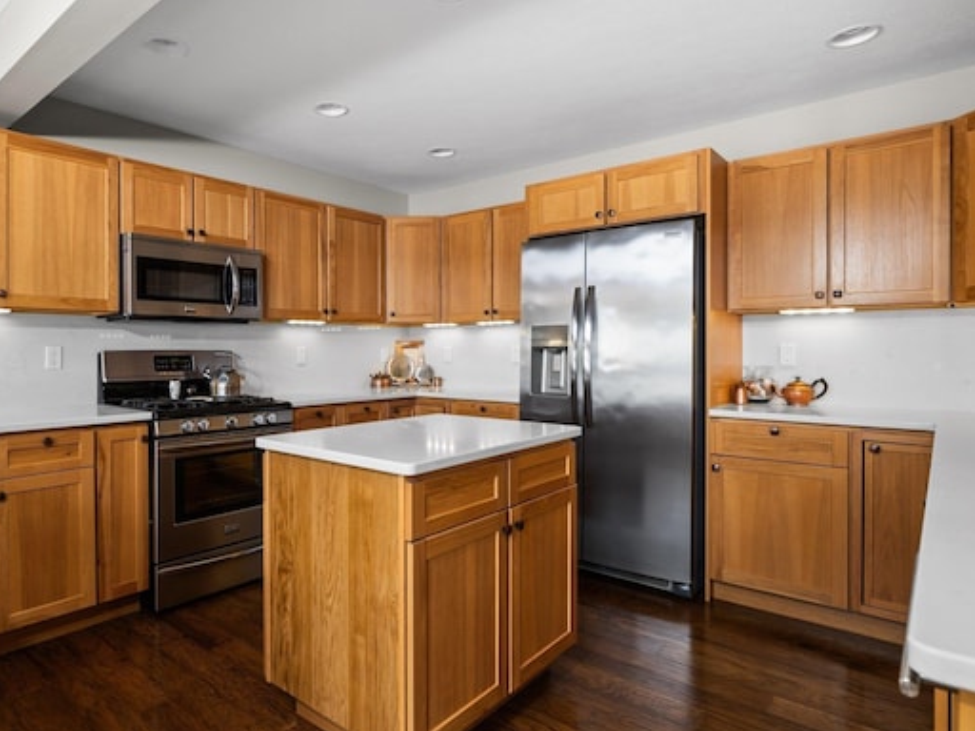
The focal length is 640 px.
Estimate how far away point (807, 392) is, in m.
3.248
